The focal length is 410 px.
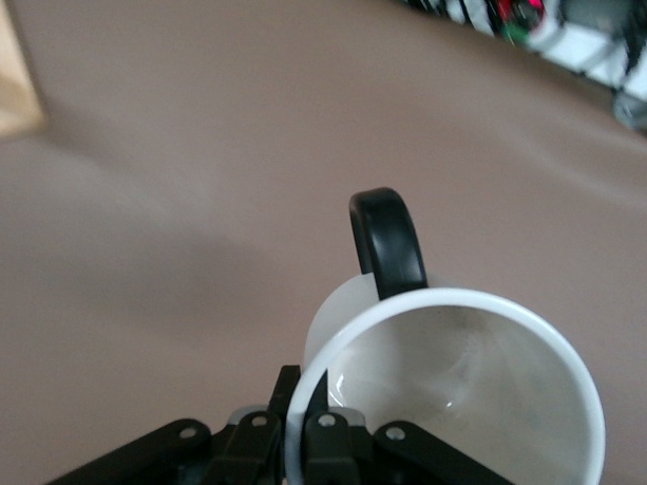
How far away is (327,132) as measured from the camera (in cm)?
44.5

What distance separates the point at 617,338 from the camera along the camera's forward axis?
1.483 ft

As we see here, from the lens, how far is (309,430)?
0.381 feet

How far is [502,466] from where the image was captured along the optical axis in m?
0.150

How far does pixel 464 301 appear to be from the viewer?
0.386 ft

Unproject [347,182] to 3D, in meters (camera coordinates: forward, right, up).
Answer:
(0.443, 0.026, 0.065)

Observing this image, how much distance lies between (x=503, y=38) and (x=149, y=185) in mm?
427

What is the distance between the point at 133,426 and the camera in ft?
1.360

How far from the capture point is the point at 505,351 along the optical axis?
6.17 inches

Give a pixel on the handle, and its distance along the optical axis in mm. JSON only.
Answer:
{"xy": [389, 246], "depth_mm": 127}

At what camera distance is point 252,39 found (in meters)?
0.445

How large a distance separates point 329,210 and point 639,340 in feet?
1.247

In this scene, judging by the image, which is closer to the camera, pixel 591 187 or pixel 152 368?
pixel 152 368

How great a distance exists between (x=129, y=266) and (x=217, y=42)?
25.6cm

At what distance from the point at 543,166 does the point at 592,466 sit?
1.323ft

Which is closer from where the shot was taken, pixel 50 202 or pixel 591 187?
pixel 50 202

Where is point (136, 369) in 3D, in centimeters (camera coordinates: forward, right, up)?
(41.8, -19.2, -13.0)
